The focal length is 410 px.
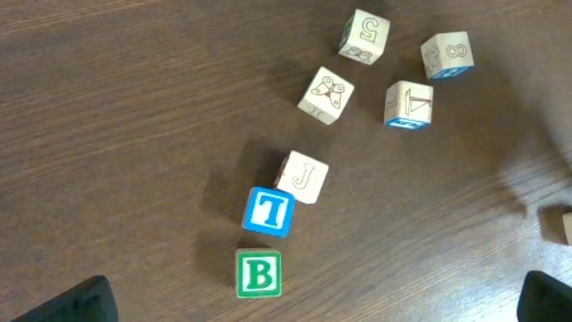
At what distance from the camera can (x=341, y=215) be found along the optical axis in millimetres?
334

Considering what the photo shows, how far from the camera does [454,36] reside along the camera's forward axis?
13.15 inches

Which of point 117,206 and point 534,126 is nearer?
point 117,206

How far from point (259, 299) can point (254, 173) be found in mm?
95

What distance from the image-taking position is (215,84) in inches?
13.02

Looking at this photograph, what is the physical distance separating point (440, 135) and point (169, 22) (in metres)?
0.246

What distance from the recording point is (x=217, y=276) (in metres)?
0.314

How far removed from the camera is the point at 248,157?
0.328m

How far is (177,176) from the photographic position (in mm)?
318

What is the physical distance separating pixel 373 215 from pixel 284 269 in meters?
0.084

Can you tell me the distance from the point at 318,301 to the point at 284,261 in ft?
0.135

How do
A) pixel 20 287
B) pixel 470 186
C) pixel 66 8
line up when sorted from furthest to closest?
pixel 470 186 → pixel 66 8 → pixel 20 287

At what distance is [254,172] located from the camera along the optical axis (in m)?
0.327

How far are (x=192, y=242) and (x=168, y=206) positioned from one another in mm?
32

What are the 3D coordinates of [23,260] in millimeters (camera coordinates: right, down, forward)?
(-178, 68, 297)

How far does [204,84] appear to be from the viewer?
33.0 centimetres

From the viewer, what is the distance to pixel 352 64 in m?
0.351

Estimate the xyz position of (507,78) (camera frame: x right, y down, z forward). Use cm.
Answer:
(21.1, -7.9, 37.4)

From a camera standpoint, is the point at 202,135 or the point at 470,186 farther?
the point at 470,186

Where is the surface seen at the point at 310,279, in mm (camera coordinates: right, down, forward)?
(20, 92, 324)

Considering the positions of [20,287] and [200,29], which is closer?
[20,287]

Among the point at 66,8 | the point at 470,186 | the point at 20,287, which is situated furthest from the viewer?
the point at 470,186

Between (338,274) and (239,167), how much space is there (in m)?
0.115
